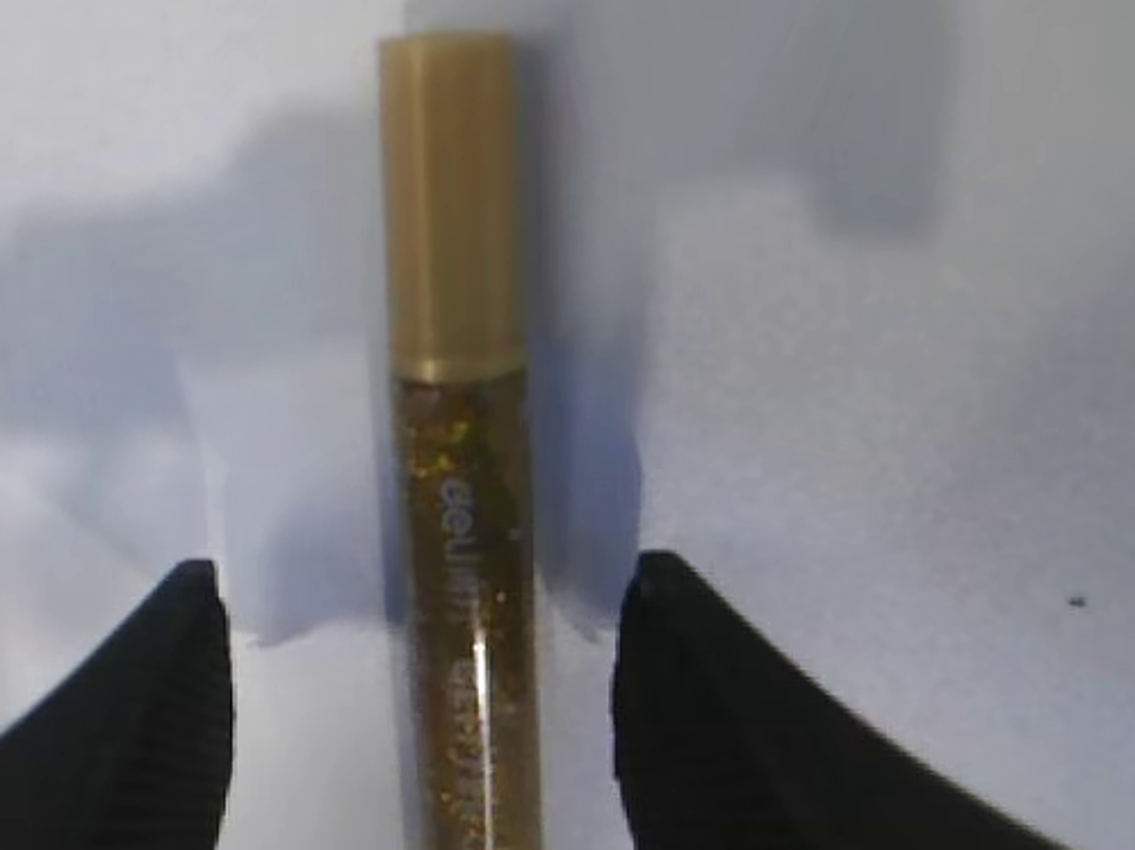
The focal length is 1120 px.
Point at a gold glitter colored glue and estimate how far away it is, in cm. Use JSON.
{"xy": [456, 327], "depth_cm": 10.6}
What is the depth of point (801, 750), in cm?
8.0
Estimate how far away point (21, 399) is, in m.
0.125
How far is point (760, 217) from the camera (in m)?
0.112
